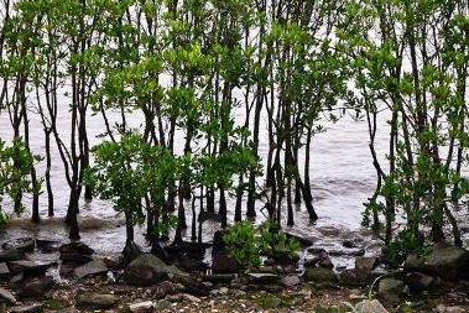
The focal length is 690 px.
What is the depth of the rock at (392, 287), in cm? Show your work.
Edge pixels: (377, 286), (407, 286)
Actual size ≈ 36.4 cm
Size in the image = 407 - 377 = 30 px
Depth = focal length × actual size / size in the image = 690 × 36.4 / 30 = 837.2 cm
